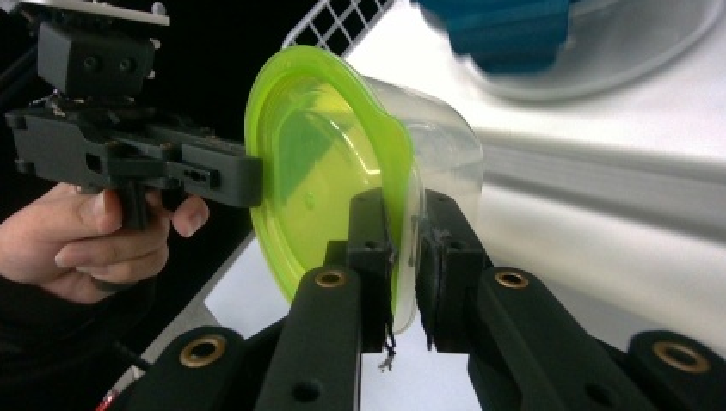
Okay, the point at (66, 294) versus the point at (260, 312): which one's closer to the camera?
point at (66, 294)
Depth of the point at (391, 188) from the viewer? (in inches) Leave out the unit.
4.3
What is the depth value of the point at (582, 153)? (in inches) Leave out the unit.
15.0
